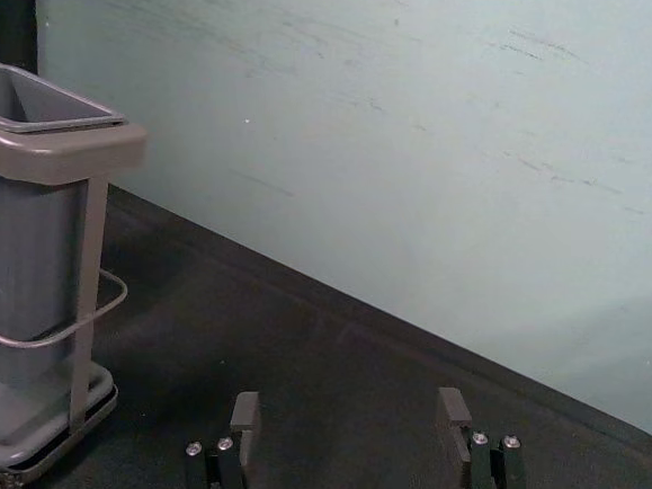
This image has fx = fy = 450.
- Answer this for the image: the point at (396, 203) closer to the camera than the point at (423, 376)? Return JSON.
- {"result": false}
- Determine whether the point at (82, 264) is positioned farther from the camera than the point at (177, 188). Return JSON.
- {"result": false}
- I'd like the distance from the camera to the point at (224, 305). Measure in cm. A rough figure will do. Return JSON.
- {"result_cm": 35}
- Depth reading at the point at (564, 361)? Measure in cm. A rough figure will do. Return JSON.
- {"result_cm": 69}
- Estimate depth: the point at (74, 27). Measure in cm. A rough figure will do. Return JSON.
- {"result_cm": 73}
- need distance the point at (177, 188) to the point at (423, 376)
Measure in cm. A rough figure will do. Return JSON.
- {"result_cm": 59}
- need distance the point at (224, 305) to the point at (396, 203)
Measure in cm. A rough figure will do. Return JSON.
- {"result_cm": 40}
